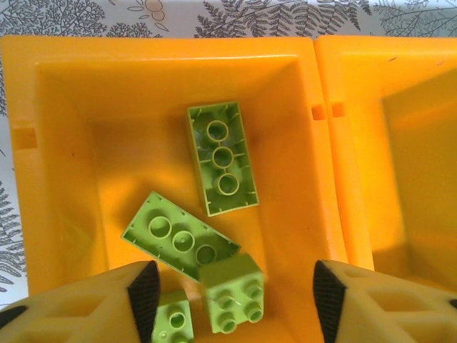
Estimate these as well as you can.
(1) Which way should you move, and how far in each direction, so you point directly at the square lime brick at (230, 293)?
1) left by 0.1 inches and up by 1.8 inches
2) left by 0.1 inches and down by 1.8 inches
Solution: 2
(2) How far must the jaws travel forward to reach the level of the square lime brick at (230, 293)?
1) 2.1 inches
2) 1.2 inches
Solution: 2
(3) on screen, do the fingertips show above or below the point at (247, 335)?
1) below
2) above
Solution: 2
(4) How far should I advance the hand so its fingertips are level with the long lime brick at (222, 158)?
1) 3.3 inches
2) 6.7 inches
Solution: 1
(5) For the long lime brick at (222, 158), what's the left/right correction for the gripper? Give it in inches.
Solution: Left by 0.3 inches.
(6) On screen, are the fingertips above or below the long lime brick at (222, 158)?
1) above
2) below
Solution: 2
